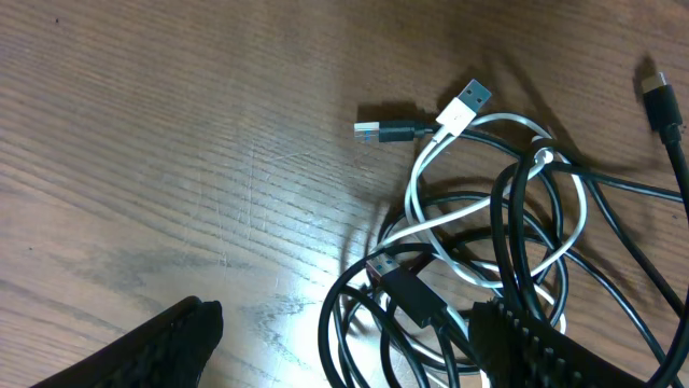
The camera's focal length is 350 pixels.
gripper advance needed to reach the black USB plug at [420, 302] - 39 mm
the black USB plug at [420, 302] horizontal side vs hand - Right
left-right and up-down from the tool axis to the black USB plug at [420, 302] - Right by 31 mm and down by 31 mm
